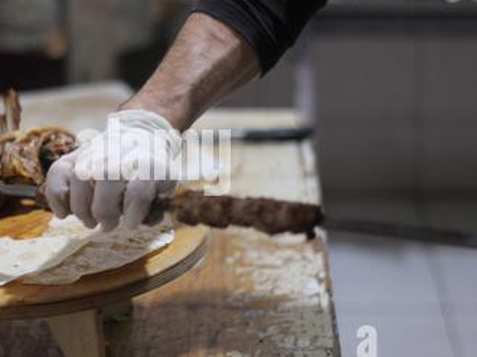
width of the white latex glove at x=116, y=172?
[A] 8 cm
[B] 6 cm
A
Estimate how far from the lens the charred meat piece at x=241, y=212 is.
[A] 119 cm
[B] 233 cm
A
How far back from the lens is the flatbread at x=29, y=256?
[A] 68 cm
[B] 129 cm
B
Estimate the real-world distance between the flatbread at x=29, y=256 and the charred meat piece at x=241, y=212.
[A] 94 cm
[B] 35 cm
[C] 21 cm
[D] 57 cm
C
